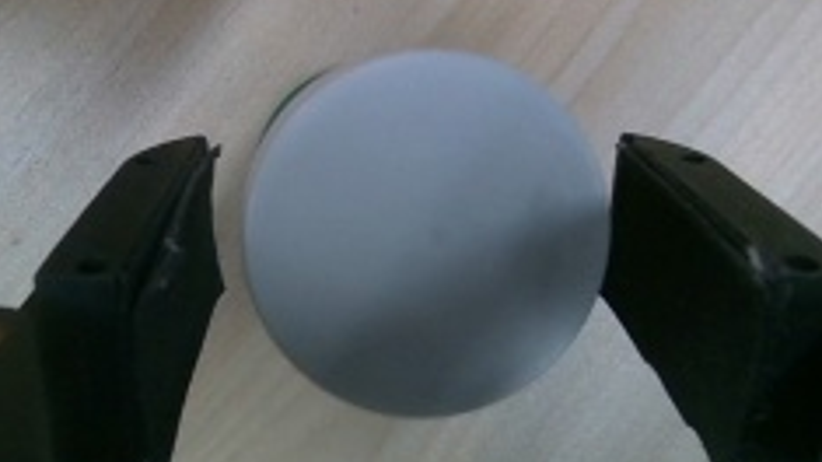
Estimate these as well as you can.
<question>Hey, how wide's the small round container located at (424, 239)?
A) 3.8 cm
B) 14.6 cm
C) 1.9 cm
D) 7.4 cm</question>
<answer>A</answer>
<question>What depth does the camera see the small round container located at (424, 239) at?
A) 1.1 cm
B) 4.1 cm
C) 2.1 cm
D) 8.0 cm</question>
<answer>D</answer>
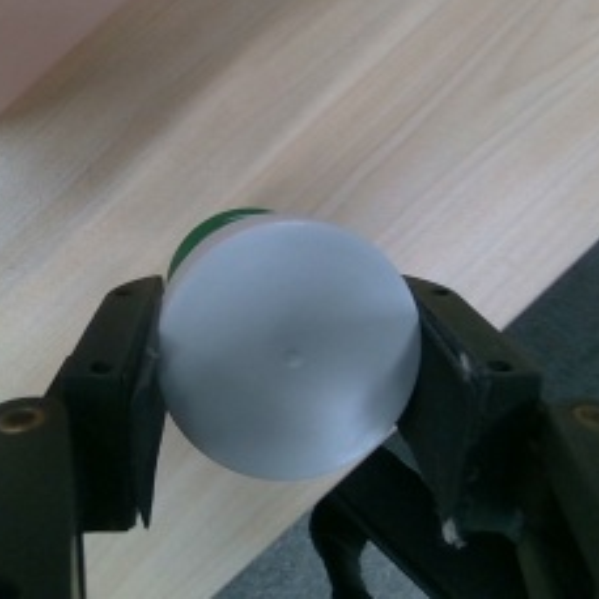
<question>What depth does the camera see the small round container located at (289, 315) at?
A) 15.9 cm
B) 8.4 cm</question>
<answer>B</answer>
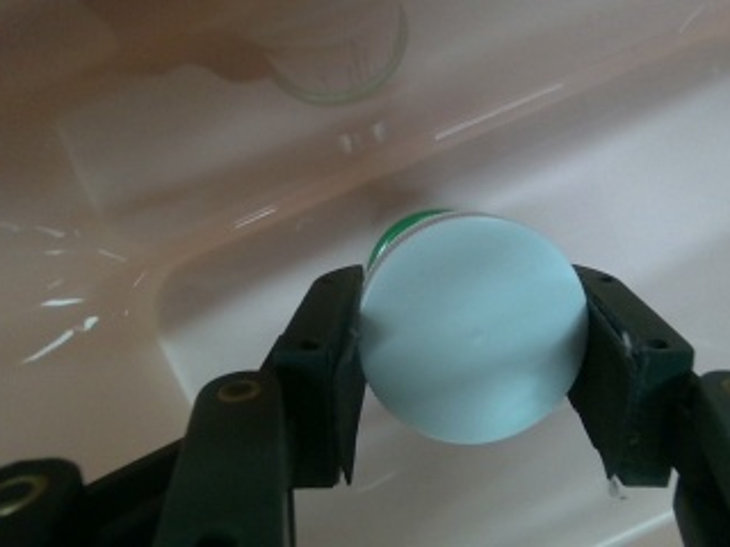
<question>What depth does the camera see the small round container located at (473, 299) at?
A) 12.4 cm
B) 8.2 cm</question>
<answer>B</answer>
